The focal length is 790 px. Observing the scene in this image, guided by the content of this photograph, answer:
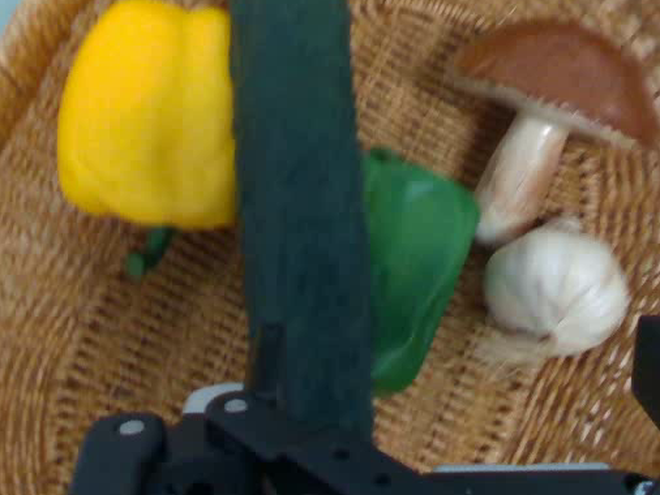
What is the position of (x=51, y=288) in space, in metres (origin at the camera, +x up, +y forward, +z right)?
(-0.015, 0.292, -0.103)

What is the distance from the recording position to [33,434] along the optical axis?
0.961ft

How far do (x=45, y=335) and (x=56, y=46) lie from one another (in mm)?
105

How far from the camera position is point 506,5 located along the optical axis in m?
0.281

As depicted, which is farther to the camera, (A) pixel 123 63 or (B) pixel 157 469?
(A) pixel 123 63

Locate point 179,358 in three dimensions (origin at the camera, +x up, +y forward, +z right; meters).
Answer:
(-0.043, 0.303, -0.058)

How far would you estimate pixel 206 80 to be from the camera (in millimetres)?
246

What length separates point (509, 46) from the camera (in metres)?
0.269

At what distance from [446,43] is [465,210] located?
0.069 meters

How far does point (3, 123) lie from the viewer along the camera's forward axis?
10.84 inches

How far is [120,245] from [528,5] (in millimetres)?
171

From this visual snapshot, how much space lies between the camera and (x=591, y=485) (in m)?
0.114

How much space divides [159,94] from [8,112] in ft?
0.204

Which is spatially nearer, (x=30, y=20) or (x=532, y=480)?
(x=532, y=480)

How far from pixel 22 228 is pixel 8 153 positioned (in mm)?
28

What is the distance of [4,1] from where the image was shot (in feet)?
1.033

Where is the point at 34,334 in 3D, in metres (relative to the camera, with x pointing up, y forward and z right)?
(-0.032, 0.294, -0.109)

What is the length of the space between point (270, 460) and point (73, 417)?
0.652 feet

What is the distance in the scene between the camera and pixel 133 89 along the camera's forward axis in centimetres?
25.2

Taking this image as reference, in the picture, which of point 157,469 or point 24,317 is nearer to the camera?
point 157,469

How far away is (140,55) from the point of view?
0.252 m
